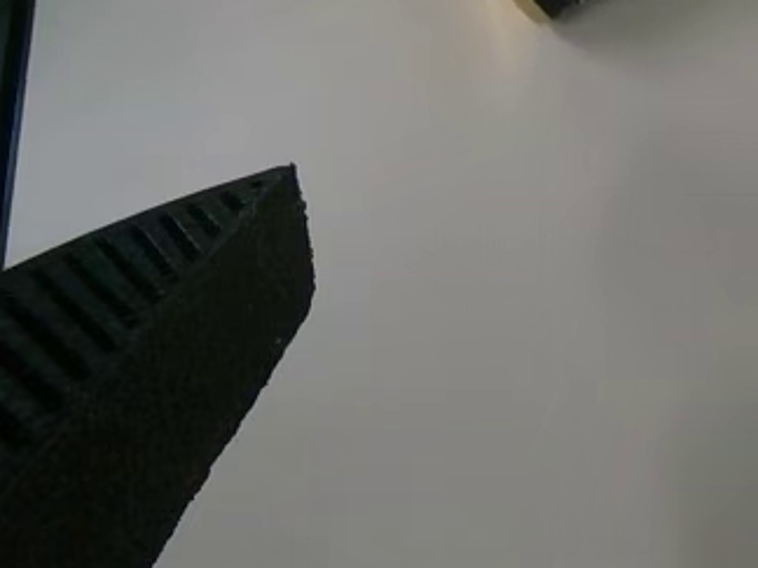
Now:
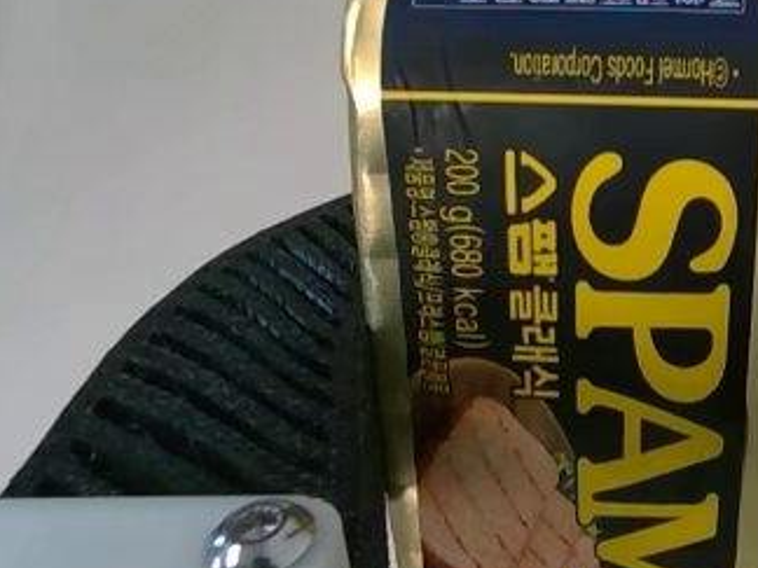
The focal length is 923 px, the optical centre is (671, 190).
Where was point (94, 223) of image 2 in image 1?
out of view
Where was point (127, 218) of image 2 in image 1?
out of view
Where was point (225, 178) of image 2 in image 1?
out of view
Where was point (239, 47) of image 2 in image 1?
out of view
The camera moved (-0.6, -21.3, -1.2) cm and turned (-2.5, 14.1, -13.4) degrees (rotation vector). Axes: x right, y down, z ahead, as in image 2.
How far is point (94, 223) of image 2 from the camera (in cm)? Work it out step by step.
Match in image 1: out of view, so can't triangulate
Depth by eye ~ 30.9 cm
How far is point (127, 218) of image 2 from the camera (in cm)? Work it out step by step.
Match in image 1: out of view, so can't triangulate
Depth by eye ~ 31.0 cm
